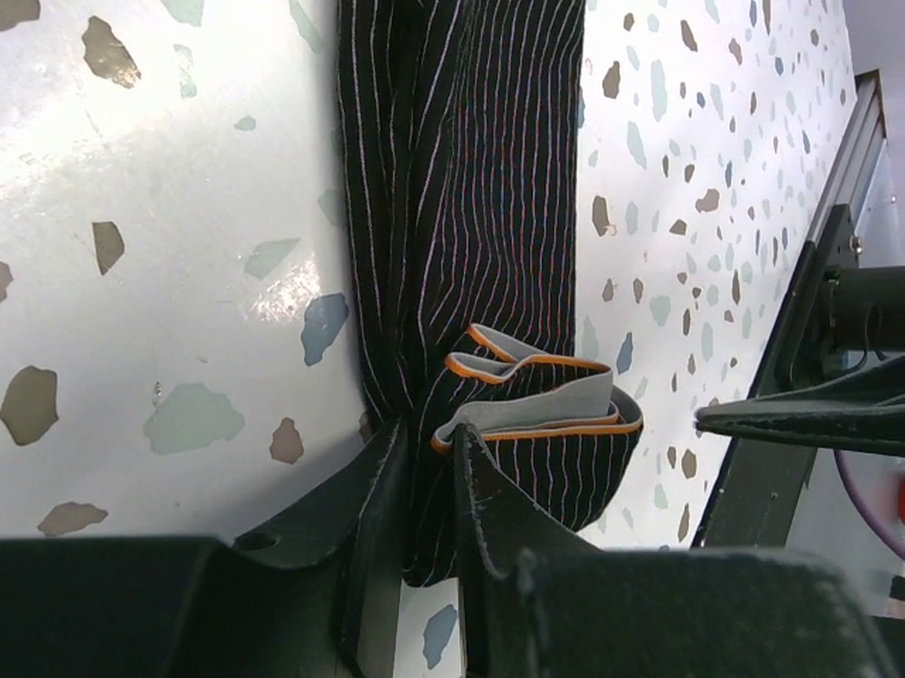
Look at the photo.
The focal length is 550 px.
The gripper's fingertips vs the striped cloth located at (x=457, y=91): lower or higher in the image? lower
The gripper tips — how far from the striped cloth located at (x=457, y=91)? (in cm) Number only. 9.2
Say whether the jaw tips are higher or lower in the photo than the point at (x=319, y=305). lower
